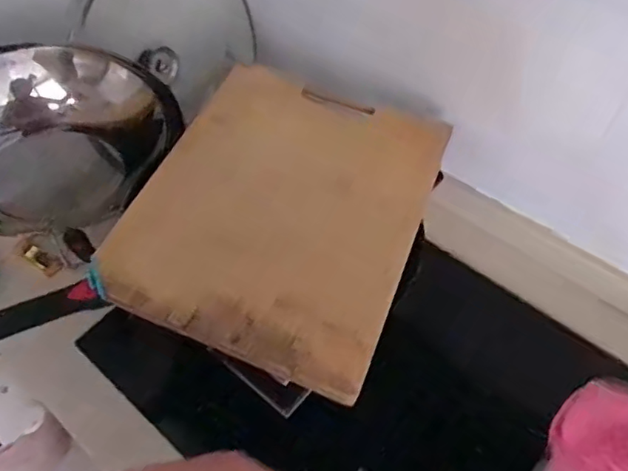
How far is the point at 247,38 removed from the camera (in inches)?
35.17

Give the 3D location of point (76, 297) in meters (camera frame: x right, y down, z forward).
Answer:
(-0.243, 0.063, 0.564)

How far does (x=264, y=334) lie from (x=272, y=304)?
0.113ft

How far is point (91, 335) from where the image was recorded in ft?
2.35

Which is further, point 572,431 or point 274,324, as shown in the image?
point 274,324

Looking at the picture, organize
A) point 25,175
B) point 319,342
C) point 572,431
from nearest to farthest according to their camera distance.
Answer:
point 572,431 → point 319,342 → point 25,175

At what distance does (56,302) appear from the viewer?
0.55m

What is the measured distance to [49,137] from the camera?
657 mm

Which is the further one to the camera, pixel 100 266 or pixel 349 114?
pixel 349 114

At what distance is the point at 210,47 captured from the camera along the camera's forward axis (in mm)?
864

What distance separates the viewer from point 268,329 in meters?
0.55

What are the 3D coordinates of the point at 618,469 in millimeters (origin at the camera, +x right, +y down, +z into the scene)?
(180, 140, 361)

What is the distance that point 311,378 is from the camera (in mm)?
529

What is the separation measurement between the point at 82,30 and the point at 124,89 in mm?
95

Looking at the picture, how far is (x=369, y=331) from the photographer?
565 mm

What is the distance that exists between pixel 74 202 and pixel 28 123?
0.15 meters

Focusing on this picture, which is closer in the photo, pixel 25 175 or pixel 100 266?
pixel 100 266

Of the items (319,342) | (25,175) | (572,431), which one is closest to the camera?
(572,431)

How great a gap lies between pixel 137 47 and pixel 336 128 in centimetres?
31.0

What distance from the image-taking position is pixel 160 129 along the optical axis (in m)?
0.74

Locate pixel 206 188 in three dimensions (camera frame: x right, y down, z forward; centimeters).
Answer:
(-12.3, -5.3, 64.2)

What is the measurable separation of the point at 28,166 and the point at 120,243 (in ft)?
0.67
